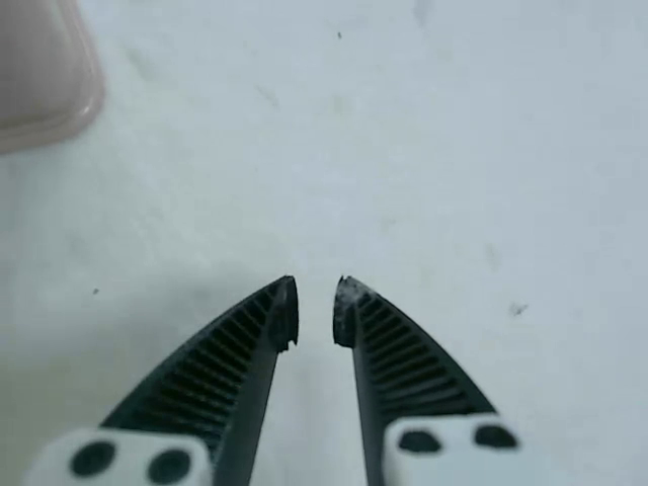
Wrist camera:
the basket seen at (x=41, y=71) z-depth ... 14.6 cm
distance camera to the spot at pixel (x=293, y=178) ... 18.0 cm
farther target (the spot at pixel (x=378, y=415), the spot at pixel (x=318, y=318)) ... The spot at pixel (x=318, y=318)
